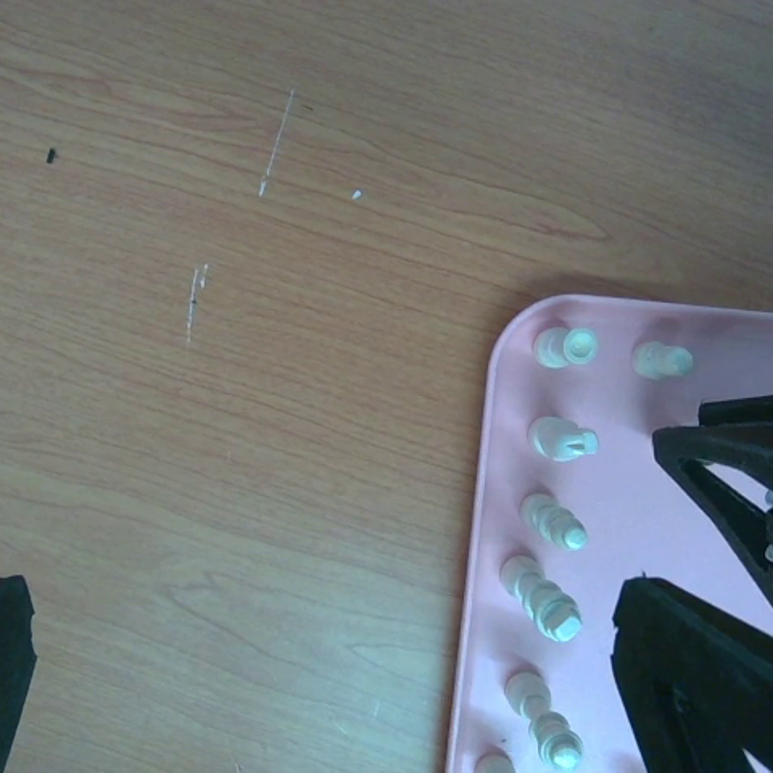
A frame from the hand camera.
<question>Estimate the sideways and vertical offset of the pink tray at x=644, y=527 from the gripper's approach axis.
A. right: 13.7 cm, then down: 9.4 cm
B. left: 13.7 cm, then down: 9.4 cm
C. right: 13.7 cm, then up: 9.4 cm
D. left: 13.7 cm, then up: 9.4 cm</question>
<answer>A.</answer>
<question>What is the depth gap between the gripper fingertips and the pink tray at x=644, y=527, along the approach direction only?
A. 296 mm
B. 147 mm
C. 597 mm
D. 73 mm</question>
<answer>B.</answer>
